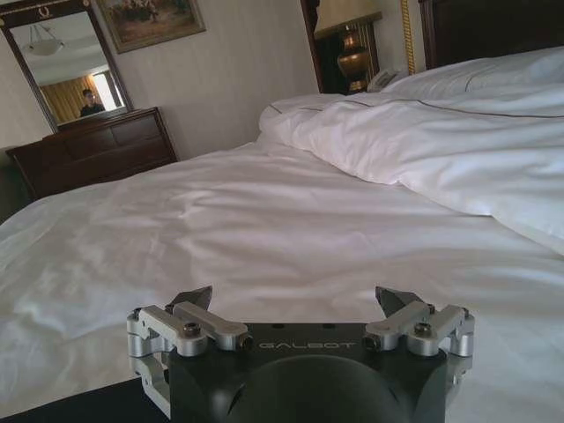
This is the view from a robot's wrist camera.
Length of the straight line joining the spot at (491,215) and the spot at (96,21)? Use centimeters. 342.5 cm.
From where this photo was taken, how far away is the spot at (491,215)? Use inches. 15.9 in.
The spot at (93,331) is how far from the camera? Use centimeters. 45.1 cm.
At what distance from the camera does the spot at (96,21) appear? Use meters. 2.852 m.
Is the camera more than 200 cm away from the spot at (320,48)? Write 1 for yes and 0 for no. 1
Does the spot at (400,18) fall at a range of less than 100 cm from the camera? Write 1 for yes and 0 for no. 0
